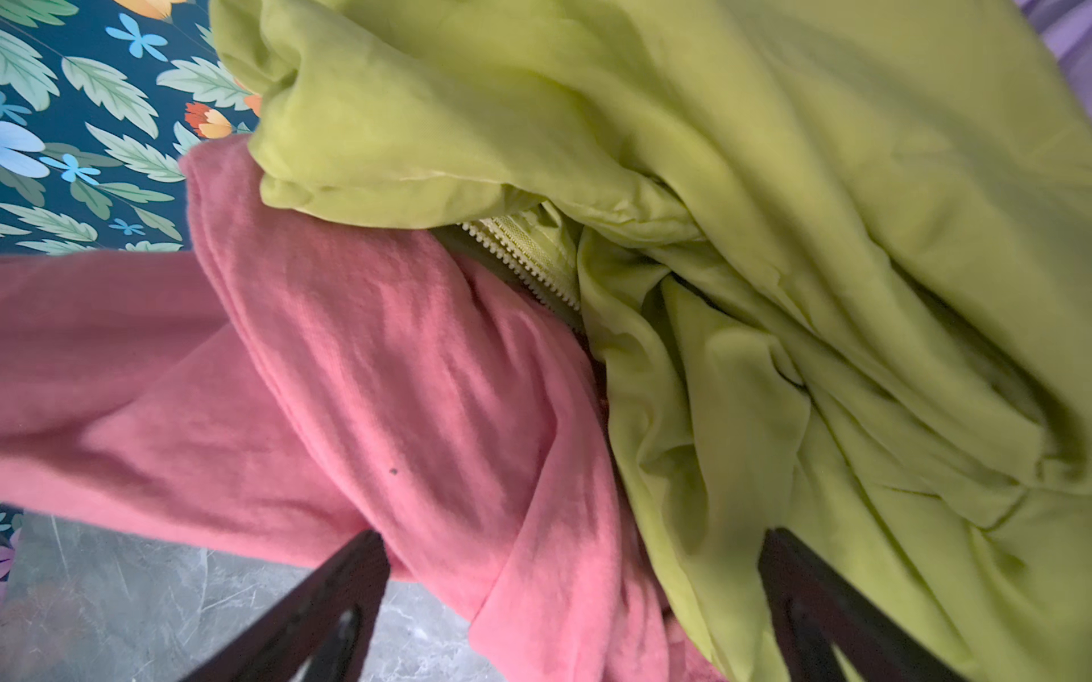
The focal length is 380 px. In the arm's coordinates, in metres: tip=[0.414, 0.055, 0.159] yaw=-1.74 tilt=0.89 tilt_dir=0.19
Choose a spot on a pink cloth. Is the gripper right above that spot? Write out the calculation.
Pink cloth: at (297, 391)
Where the gripper would land: (608, 530)
Offset right in the image ≈ -0.081 m
Offset up in the image ≈ 0.039 m
Image right, in the arm's axes = (cos(yaw), sin(yaw)) = (cos(-1.74), sin(-1.74)) = (-0.168, -0.986)
Image up, in the arm's axes = (-sin(yaw), cos(yaw)) = (0.986, -0.168)
Move = offset right × image right + offset up × image up = -0.081 × (-0.168, -0.986) + 0.039 × (0.986, -0.168) = (0.052, 0.073) m
New position = tip + move = (0.414, 0.055) + (0.052, 0.073) = (0.466, 0.128) m
Distance to move = √(0.052² + 0.073²) = 0.090 m
Lined up (within 0.02 m)? 0.090 ≥ 0.02, so no
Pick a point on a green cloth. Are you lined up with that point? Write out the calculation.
Green cloth: at (820, 169)
Where the gripper would land: (608, 530)
Offset right in the image ≈ 0.075 m
Offset up in the image ≈ 0.096 m
Image right, in the arm's axes = (cos(yaw), sin(yaw)) = (cos(-1.74), sin(-1.74)) = (-0.168, -0.986)
Image up, in the arm's axes = (-sin(yaw), cos(yaw)) = (0.986, -0.168)
Move = offset right × image right + offset up × image up = 0.075 × (-0.168, -0.986) + 0.096 × (0.986, -0.168) = (0.082, -0.090) m
New position = tip + move = (0.414, 0.055) + (0.082, -0.090) = (0.496, -0.035) m
Distance to move = √(0.082² + (-0.090)²) = 0.122 m
Lined up (within 0.02 m)? 0.122 ≥ 0.02, so no
